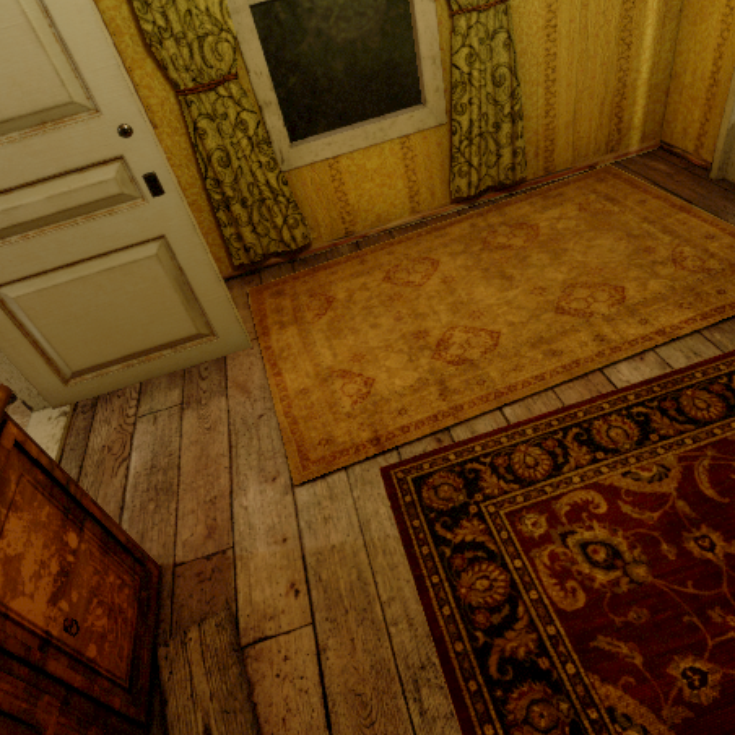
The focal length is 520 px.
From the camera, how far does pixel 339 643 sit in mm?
1656

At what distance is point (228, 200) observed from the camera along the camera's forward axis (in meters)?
3.08

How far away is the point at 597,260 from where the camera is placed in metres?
2.82

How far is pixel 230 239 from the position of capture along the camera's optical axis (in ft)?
10.7

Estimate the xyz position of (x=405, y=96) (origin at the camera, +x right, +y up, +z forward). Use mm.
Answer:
(233, 1639, 3158)

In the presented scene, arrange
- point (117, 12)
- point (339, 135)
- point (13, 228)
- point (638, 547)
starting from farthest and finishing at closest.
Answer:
point (339, 135)
point (117, 12)
point (13, 228)
point (638, 547)

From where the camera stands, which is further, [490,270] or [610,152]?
[610,152]

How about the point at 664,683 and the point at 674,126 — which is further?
the point at 674,126

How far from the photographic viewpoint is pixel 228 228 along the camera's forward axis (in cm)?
320

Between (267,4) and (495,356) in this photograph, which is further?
(267,4)

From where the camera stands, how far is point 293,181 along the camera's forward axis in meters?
3.23

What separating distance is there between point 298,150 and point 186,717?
2814 mm

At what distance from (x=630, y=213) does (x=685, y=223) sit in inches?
12.1

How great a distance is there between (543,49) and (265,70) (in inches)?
64.5

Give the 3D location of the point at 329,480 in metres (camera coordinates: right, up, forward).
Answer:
(-0.16, -0.46, 2.14)

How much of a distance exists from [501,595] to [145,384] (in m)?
2.15

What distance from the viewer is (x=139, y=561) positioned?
184 centimetres

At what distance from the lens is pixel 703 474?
1804mm

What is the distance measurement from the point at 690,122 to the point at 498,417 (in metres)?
2.59

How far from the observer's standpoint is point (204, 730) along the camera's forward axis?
1513 mm

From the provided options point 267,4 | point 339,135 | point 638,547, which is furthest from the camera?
point 339,135

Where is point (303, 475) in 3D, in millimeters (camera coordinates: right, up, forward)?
(-265, -449, 2161)

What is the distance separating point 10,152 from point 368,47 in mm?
1923
